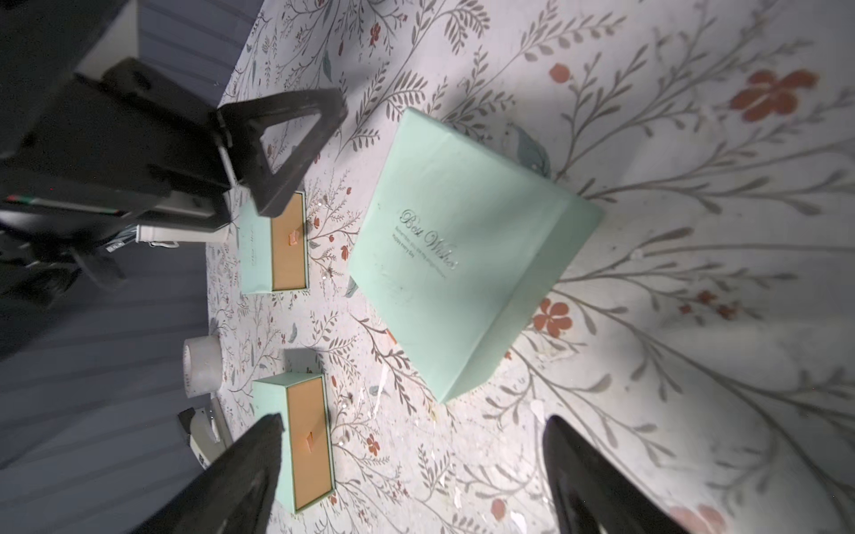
Q1. Am I, at my fingertips, closer than 3 centimetres to the box at [473, 232]? Format: JSON
A1. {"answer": false}

Q2. from the fingertips, is the tan insert at [307, 412] under 8.3 centimetres away
Format: JSON
A2. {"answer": false}

